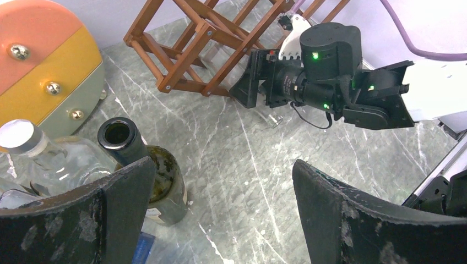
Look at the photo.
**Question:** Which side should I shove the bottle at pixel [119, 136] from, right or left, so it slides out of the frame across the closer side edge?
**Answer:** Right

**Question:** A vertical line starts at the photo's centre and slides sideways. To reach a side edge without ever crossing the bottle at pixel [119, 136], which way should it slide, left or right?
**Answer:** Right

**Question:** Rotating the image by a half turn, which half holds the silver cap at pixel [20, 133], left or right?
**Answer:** Right

